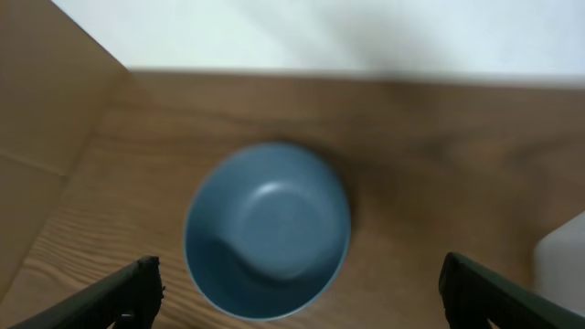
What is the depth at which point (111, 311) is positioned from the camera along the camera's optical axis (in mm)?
73

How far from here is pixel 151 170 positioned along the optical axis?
0.427 m

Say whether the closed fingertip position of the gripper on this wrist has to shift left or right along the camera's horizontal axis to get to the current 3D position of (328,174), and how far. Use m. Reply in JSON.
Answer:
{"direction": "right", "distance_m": 0.034}

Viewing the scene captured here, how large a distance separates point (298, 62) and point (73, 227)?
0.398 meters

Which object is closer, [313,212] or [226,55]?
[313,212]

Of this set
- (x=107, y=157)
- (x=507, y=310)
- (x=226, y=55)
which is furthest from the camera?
(x=107, y=157)

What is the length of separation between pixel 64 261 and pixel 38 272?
42mm

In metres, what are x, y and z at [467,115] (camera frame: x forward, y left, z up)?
(0.337, -0.197, 0.057)

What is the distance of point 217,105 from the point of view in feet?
1.445

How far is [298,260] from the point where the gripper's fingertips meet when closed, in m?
0.237

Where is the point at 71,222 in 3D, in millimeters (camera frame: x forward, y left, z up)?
(428, 325, -84)

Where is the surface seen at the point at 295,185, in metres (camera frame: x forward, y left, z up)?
(0.351, -0.001, -0.024)

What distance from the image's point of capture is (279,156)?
0.326 metres

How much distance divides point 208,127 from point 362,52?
0.232 metres

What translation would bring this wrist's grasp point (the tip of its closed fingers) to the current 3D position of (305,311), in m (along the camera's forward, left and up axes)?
(0.208, -0.012, -0.116)

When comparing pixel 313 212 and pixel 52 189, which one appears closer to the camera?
pixel 313 212

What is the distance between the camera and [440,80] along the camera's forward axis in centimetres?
36.2

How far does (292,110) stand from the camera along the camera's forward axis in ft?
1.318

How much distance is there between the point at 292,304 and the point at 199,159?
0.236m

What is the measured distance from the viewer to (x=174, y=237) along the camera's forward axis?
1.231ft

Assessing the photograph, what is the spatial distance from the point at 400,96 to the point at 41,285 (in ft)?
1.765

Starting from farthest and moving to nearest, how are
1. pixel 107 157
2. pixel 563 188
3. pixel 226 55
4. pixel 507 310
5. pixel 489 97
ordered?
pixel 107 157, pixel 226 55, pixel 489 97, pixel 563 188, pixel 507 310

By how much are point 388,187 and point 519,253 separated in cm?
13.2

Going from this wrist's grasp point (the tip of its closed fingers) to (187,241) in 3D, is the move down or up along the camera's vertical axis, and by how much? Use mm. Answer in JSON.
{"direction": "down", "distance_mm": 41}

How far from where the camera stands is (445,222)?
30.1 cm

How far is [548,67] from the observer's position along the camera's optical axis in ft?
1.025
